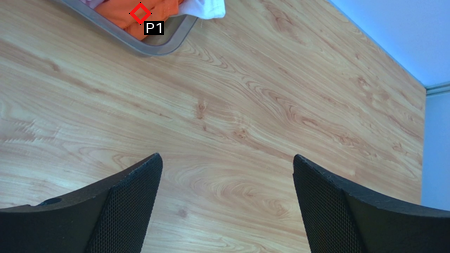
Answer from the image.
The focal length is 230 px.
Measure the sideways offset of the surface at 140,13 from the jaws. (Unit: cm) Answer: Left: 11.9 cm.
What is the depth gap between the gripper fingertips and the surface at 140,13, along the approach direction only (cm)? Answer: Approx. 23.1 cm.
